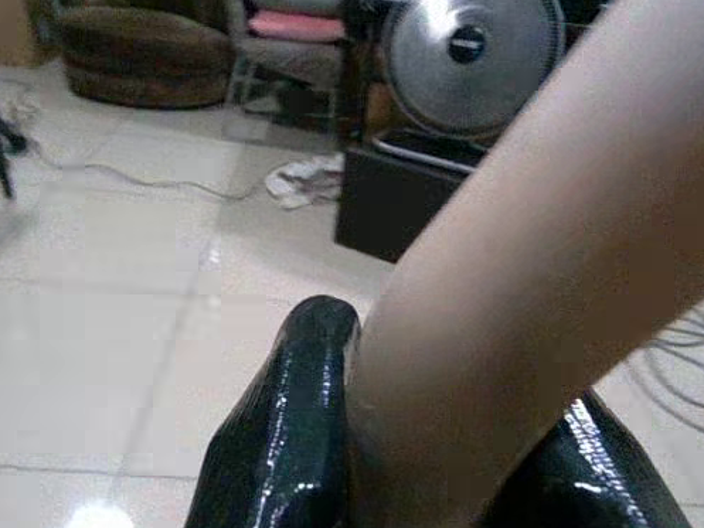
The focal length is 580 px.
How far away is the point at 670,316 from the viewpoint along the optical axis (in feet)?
0.210

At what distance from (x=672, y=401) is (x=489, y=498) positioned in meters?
1.271

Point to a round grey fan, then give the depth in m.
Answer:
(470, 47), 1.239 m

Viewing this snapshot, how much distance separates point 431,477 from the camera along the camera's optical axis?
6.1cm

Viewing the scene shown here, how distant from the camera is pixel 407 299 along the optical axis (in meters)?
0.061

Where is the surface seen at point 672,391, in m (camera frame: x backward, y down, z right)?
(-1.162, 0.262, 0.657)

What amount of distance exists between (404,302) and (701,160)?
0.110 ft

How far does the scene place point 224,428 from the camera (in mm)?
59

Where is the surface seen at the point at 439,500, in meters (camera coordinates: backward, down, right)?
(-0.062, 0.026, 0.010)

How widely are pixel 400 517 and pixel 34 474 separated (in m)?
0.974

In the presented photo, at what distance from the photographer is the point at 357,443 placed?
6.3 cm

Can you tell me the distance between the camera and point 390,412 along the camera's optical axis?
0.060 metres

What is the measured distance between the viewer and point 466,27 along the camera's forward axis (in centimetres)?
123.1

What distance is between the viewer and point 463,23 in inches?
48.43
